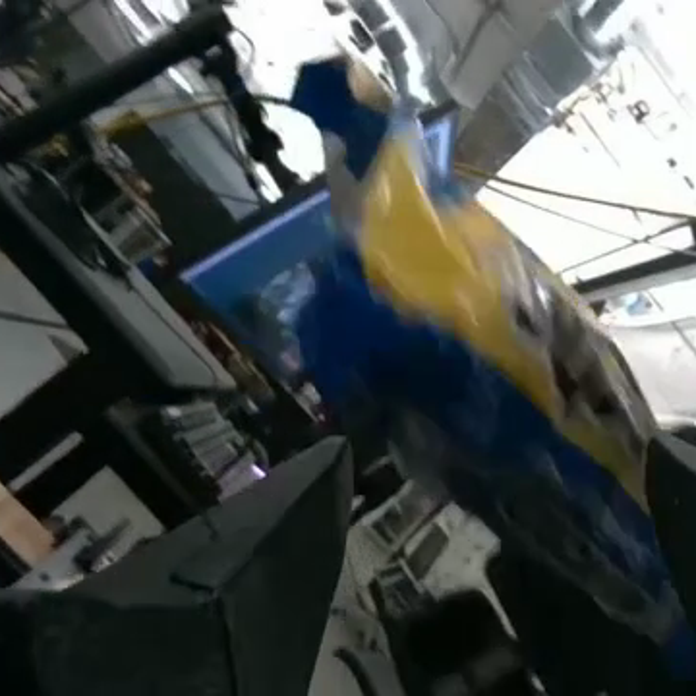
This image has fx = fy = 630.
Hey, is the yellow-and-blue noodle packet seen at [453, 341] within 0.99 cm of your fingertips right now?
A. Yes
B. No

B

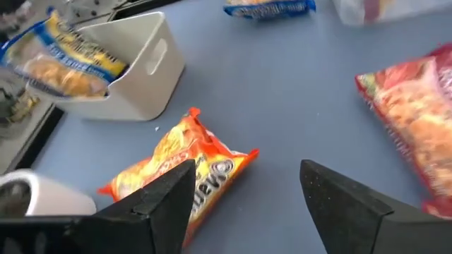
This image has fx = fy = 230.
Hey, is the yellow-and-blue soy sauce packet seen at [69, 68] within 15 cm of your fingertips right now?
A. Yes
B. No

B

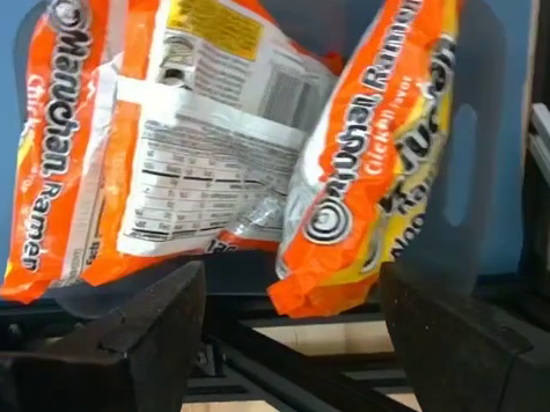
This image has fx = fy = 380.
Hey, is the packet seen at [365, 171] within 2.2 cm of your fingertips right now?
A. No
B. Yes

A

